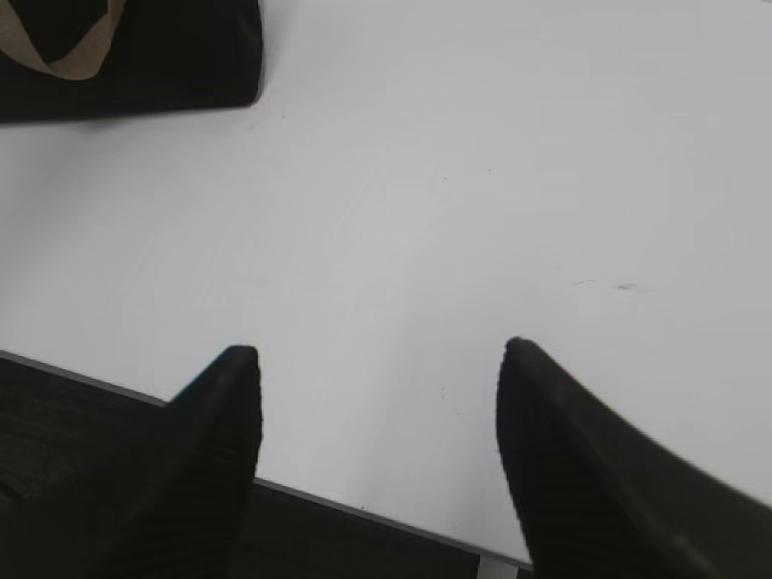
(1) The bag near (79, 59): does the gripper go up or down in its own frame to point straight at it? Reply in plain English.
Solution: Go up.
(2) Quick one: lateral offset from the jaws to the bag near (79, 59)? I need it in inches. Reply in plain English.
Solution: About 7.8 inches left, I think.
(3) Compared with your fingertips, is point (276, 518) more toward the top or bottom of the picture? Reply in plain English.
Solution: Point (276, 518) is closer to the bottom edge than the fingertips.
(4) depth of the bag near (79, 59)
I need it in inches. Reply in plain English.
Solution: About 15.8 inches.
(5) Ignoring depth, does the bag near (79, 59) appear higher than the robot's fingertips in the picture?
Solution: Yes.
